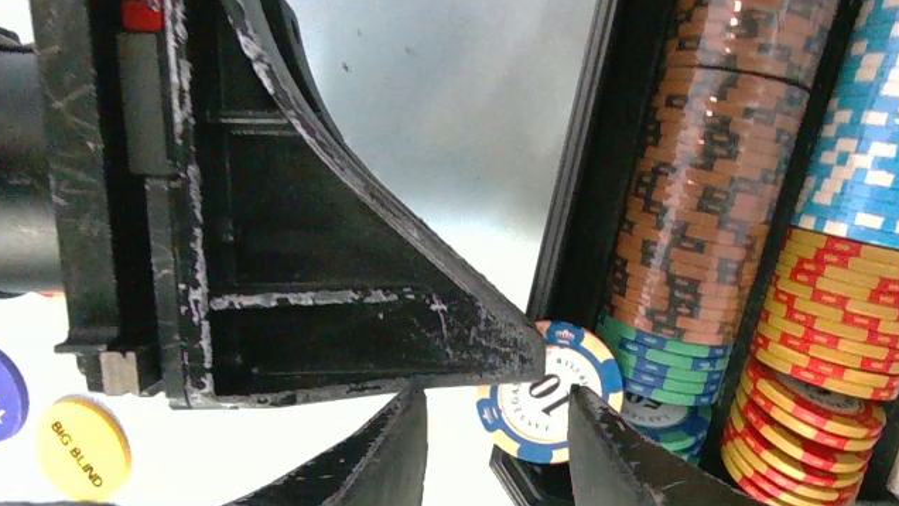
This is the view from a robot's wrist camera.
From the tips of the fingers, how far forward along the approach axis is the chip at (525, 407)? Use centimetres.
0.7 cm.
